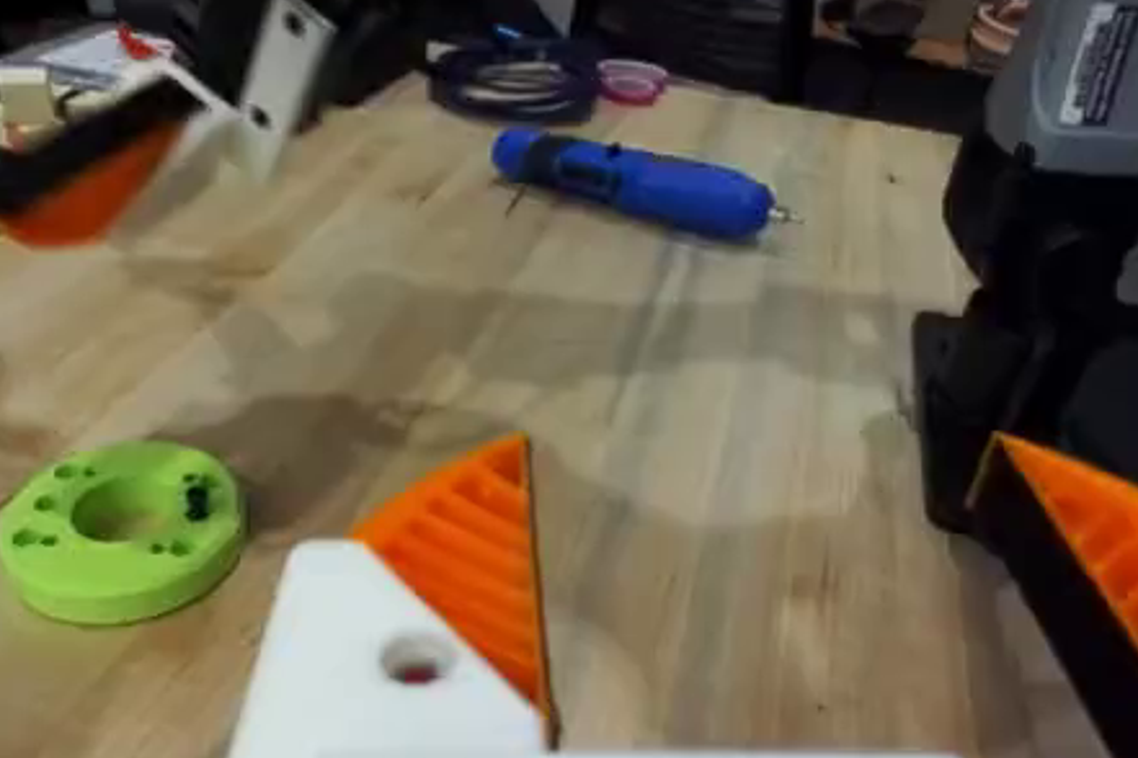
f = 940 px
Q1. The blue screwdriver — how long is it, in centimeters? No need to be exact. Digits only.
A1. 23

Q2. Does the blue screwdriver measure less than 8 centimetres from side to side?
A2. Yes

